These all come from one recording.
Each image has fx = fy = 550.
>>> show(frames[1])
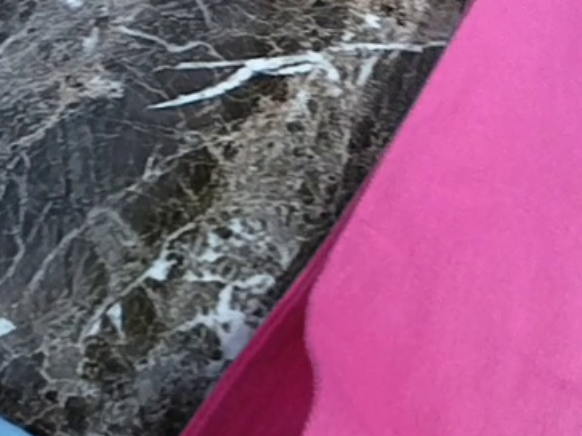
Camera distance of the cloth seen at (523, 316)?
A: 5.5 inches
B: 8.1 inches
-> B: 8.1 inches
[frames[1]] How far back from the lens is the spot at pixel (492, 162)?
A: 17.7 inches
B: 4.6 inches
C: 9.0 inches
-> C: 9.0 inches
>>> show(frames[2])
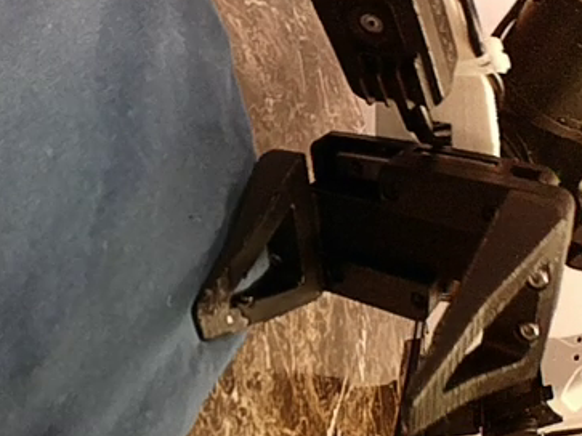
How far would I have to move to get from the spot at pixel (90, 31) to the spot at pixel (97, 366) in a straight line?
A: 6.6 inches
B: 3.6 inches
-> B: 3.6 inches
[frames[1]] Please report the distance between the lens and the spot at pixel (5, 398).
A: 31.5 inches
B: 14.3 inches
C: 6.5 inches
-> C: 6.5 inches
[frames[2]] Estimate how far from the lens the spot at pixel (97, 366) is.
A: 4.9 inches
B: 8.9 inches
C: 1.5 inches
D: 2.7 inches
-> A: 4.9 inches
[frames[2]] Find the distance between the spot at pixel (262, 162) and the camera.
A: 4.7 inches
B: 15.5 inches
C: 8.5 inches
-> C: 8.5 inches
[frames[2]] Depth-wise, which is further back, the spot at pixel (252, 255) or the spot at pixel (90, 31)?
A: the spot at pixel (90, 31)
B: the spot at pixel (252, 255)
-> B: the spot at pixel (252, 255)
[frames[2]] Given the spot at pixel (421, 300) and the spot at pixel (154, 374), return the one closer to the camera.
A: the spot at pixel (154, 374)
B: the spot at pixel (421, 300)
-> A: the spot at pixel (154, 374)
